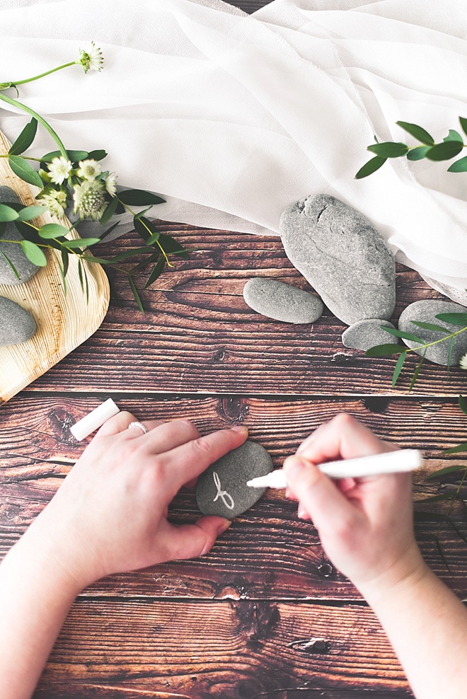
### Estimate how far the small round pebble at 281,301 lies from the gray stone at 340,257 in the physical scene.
Approx. 6.0 centimetres.

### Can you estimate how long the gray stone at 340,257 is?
Approx. 12.2 centimetres.

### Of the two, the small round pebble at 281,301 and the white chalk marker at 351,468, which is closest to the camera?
The white chalk marker.

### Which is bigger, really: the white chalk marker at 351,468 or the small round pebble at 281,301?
The white chalk marker.

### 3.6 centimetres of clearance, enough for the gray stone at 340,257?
No.

